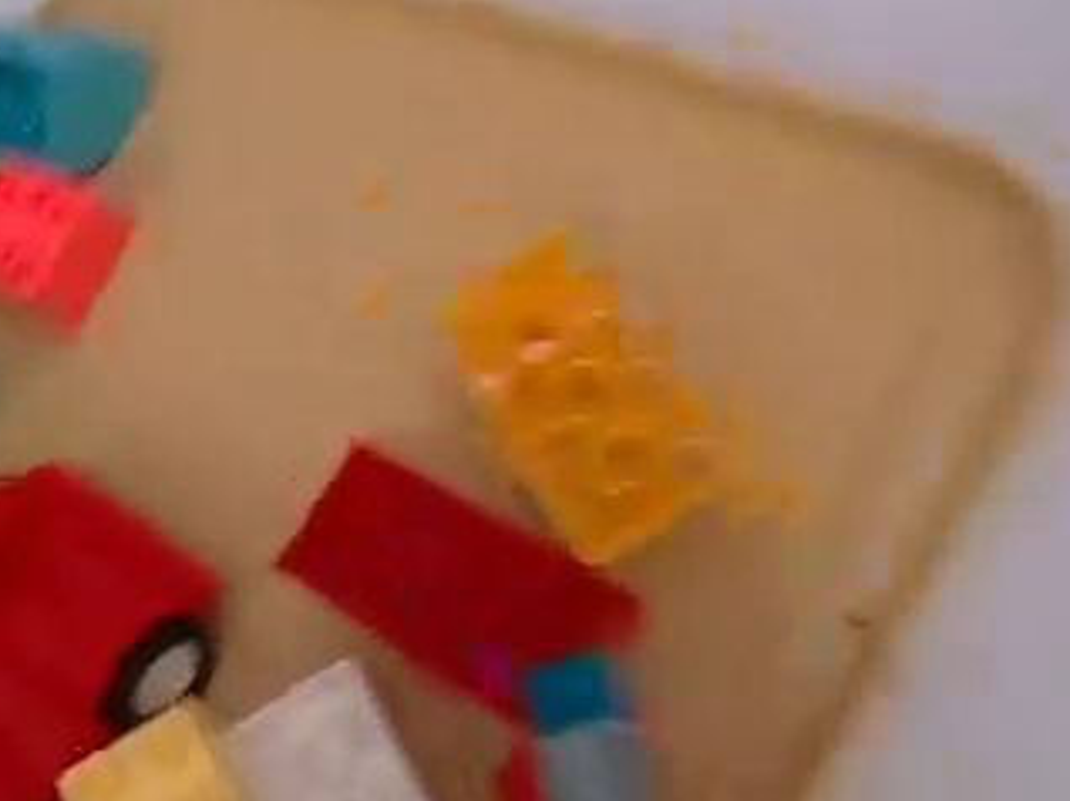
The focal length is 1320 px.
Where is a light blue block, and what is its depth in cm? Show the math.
Position in the image: (62, 95)
Endpoints: (44, 167), (69, 25)
Apparent size = √((69 − 44)² + (167 − 25)²) = 144 px
Real size ≈ 3.7 cm
Depth = focal length × real size ÷ apparent size = 1320 × 3.7 ÷ 144 = 33.9 cm
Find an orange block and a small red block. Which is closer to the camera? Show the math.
Orange block: pixel (583, 405), depth ≈ 24.8 cm
Small red block: pixel (48, 240), depth ≈ 31.5 cm
Compare the depths: 24.8 < 31.5
Closer: orange block
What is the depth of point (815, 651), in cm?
24.0
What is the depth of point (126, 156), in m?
0.339
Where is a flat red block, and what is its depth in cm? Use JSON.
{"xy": [452, 570], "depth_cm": 24.8}
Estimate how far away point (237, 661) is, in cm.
28.2
